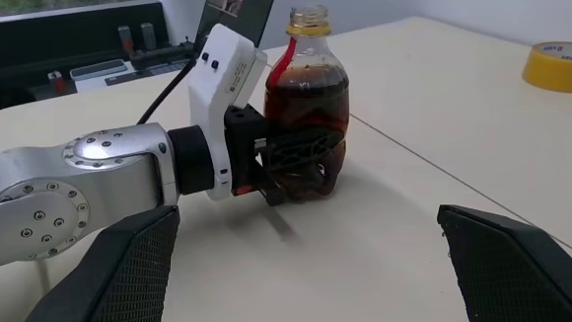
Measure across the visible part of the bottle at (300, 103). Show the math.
True size ≈ 6.9 cm
Edge pixels: (264, 103), (348, 103)
Apparent size = 348 - 264 = 84 px
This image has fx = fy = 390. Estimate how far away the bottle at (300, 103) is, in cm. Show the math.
Depth = focal length · true size / apparent size = 390 · 6.9 / 84 = 32.0 cm
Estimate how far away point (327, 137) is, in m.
0.32
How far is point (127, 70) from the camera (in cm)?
97.1
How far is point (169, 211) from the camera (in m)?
0.10
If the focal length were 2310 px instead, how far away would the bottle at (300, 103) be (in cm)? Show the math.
Depth = focal length · true size / apparent size = 2310 · 6.9 / 84 = 189.8 cm
